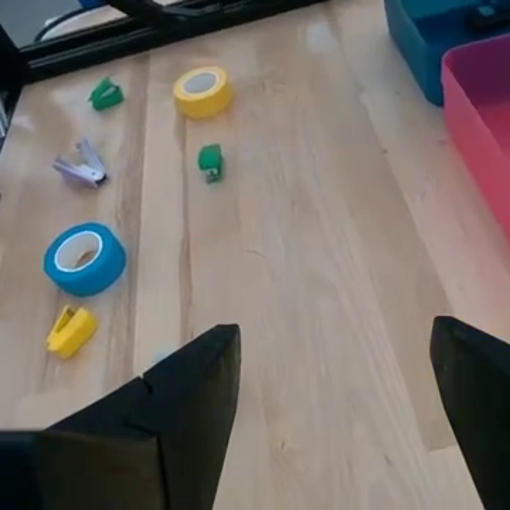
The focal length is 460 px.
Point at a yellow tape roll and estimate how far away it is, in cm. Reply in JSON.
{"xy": [201, 91], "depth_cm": 50.5}
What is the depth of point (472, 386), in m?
0.085
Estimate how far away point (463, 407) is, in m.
0.089
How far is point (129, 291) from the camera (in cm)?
37.7
